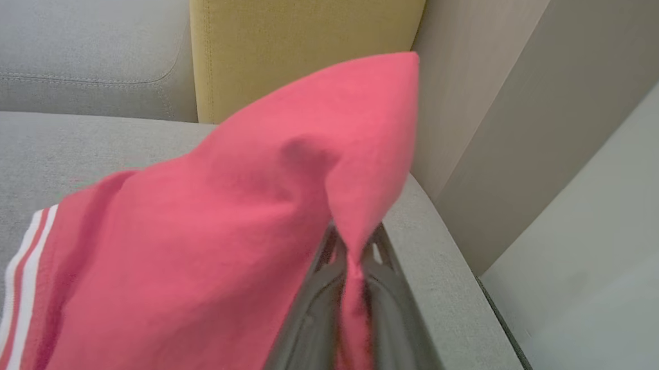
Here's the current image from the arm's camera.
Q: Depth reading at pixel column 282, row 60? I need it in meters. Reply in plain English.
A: The range from the camera to pixel column 282, row 60 is 0.430 metres.
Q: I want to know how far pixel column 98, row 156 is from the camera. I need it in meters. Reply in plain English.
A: The distance from the camera to pixel column 98, row 156 comes out to 0.304 metres.
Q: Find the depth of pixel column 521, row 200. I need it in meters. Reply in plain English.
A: Seen from the camera, pixel column 521, row 200 lies at a depth of 0.440 metres.
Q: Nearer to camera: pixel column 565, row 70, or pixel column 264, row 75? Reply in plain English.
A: In the depth comparison of pixel column 565, row 70 and pixel column 264, row 75, the closer one is pixel column 565, row 70.
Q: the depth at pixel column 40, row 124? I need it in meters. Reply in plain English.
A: The estimated depth of pixel column 40, row 124 from the camera is 0.327 metres.
